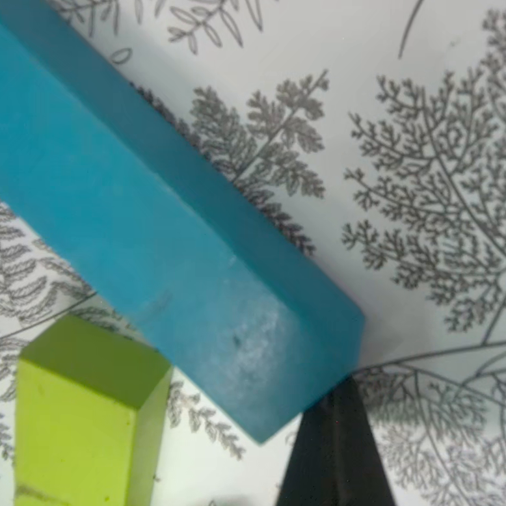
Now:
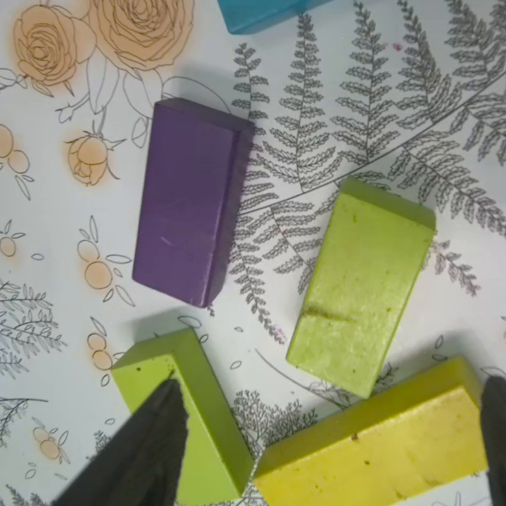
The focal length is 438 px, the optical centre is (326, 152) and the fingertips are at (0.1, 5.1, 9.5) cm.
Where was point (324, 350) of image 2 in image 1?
out of view
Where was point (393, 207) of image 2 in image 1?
[87, 377]
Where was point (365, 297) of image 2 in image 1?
[77, 481]
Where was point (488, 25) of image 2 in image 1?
[191, 127]
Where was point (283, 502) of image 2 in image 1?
out of view
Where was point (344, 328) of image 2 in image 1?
out of view
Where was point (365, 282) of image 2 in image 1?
[73, 464]
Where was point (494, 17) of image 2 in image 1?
[197, 117]
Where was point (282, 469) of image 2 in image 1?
out of view
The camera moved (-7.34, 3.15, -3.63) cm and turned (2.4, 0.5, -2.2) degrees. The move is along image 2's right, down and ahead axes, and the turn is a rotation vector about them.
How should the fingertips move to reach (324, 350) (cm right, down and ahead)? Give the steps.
Same point in image 1: out of view, so can't triangulate
Depth ≈ 14.2 cm
Right of the camera ≈ 0.0 cm
Down from the camera ≈ 6.0 cm
Offset = (right, down, depth) − fingertips = (0.0, 6.0, 14.2) − (0.1, 5.1, 9.5) = (-0.1, 0.9, 4.7) cm
Between the fingers? no
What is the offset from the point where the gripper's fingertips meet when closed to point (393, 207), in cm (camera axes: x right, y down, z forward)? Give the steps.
Same point in image 1: (87, 377)
Lens distortion: small
Without the rotation = (87, 377) rotated by (-2.4, -0.5, 2.2) degrees = (67, 392)
Parallax in x = 67 − 393 = -326 px
Pixels from centre = 67 − 326 = -259 px
Depth = (focal length × move right − pixels from centre × move ahead) / parallax = (438 × (-7.34) − (-259) × (-3.63)) / (-326) = (-3214.92 − 940.17) / (-326) = -4155.09 / (-326) = 12.7 cm
Right of the camera = (x − centre x) × depth / focal length = (393 − 326) × 12.7 / 438 = 1.9 cm
Down from the camera = (y − centre y) × depth / focal length = (207 − 152) × 12.7 / 438 = 1.6 cm
Offset = (right, down, depth) − fingertips = (1.9, 1.6, 12.7) − (0.1, 5.1, 9.5) = (1.8, -3.5, 3.2) cm
Between the fingers? no
